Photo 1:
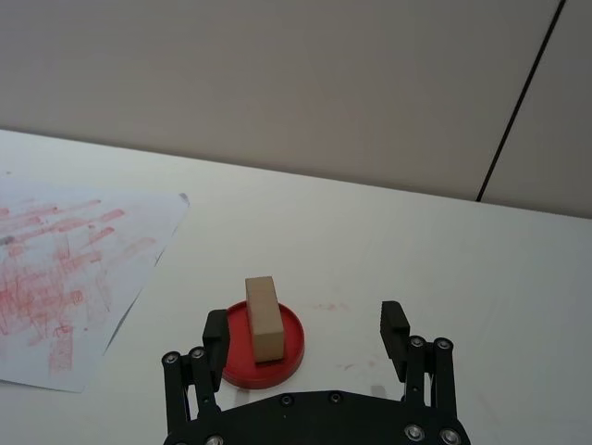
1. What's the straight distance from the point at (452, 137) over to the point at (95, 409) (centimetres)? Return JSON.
{"result_cm": 38.0}
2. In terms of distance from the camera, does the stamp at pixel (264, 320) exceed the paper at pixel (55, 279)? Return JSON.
{"result": false}
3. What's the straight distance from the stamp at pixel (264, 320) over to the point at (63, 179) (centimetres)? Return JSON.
{"result_cm": 28.0}
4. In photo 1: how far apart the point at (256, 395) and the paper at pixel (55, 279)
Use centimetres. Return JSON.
{"result_cm": 18.3}
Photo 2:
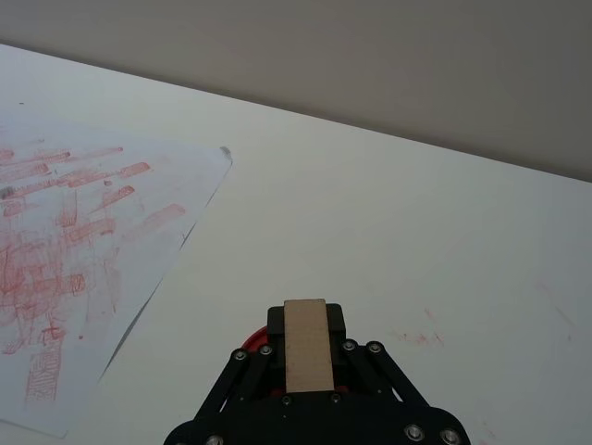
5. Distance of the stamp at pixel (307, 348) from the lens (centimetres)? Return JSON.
{"result_cm": 13.9}
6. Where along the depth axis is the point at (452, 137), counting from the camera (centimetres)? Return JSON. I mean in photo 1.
{"result_cm": 37.3}
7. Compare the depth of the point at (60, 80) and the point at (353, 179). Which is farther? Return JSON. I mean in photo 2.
{"result": "point at (60, 80)"}
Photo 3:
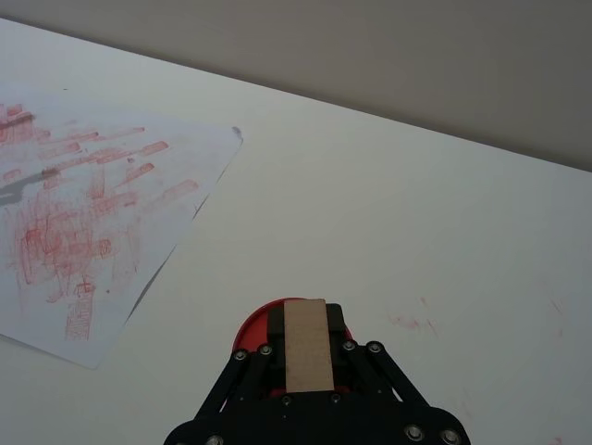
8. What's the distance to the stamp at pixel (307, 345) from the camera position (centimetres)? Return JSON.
{"result_cm": 14.0}
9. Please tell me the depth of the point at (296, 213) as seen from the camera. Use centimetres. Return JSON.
{"result_cm": 25.2}
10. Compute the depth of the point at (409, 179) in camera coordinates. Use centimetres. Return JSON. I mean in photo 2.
{"result_cm": 26.4}
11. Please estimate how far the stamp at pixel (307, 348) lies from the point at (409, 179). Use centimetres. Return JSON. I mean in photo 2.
{"result_cm": 16.7}
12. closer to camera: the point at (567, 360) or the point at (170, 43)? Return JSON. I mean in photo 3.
{"result": "point at (567, 360)"}
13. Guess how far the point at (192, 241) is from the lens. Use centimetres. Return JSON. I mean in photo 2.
{"result_cm": 22.4}
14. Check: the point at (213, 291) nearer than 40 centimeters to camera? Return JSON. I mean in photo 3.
{"result": true}
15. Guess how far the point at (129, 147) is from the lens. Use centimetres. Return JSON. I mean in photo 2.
{"result_cm": 26.9}
